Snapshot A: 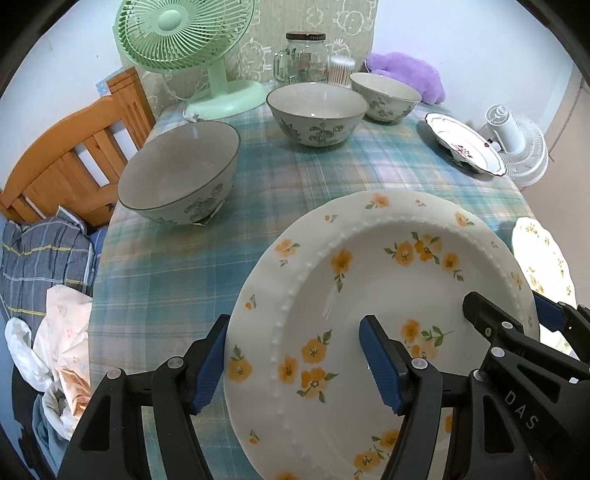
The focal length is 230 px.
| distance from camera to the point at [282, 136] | 294 millimetres. |
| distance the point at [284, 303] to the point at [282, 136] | 272 millimetres. |
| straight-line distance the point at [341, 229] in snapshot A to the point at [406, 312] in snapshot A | 67 millimetres. |
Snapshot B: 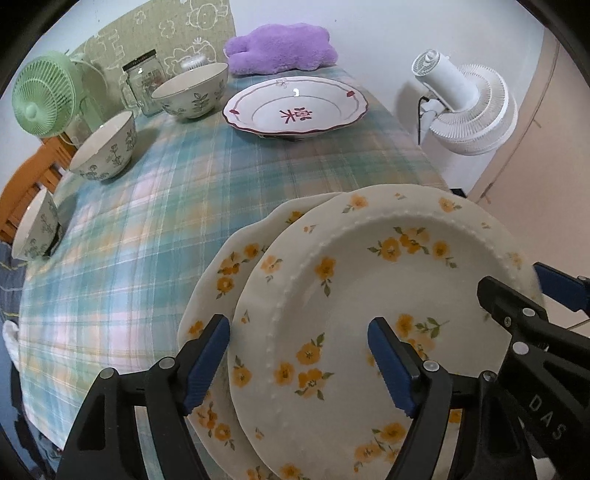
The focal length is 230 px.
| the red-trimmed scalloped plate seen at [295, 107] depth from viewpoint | 263 millimetres. |
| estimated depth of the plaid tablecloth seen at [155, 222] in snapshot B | 198 millimetres. |
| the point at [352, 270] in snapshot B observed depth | 126 millimetres. |
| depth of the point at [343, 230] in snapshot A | 121 millimetres. |
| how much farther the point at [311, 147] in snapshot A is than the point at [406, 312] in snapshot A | 152 millimetres. |
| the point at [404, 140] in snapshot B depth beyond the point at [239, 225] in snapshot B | 43 millimetres. |
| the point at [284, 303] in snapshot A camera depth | 105 millimetres. |
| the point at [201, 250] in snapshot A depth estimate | 205 millimetres. |
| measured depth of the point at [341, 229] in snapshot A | 122 millimetres. |
